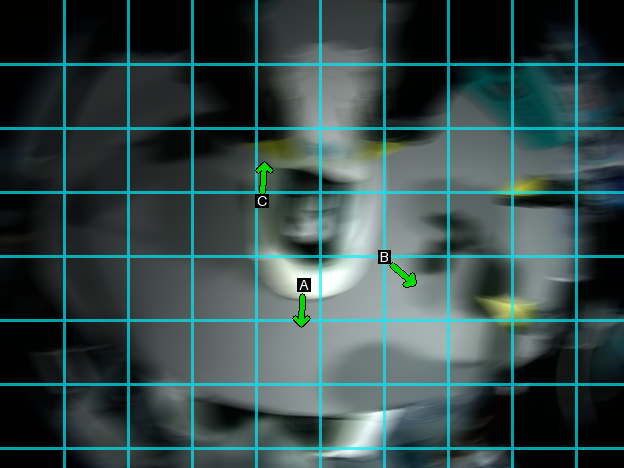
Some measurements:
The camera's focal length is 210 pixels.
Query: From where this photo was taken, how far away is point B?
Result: 24.1 centimeters
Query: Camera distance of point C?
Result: 13.5 centimeters
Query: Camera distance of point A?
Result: 22.5 centimeters
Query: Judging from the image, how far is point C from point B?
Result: 22.0 centimeters
